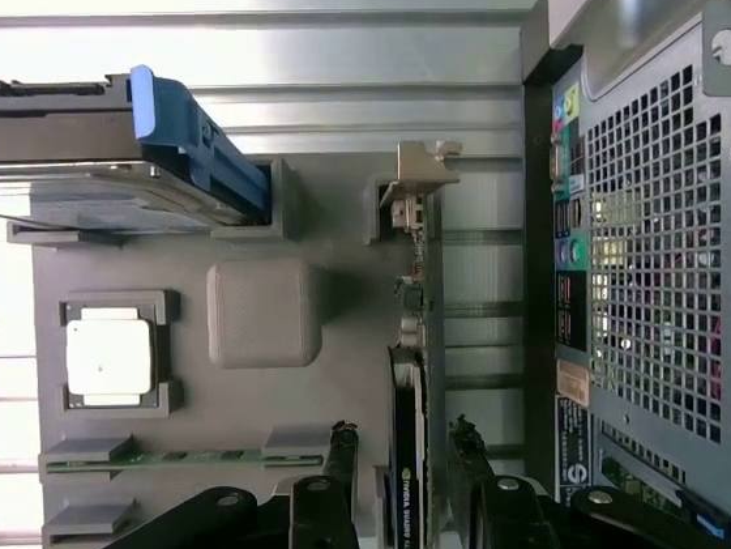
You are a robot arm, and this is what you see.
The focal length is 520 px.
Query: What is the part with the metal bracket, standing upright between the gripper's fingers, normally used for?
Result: Processing graphics in a computer.
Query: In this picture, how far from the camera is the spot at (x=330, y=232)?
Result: approximately 27.6 cm
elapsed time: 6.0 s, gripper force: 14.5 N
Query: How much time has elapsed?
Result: 6.0 s
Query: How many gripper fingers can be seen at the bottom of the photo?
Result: There are two gripper fingers.
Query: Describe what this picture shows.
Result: A robot gripper reaches over a grey fixture holding computer parts on a ridged metal surface, with a computer case standing at the right.
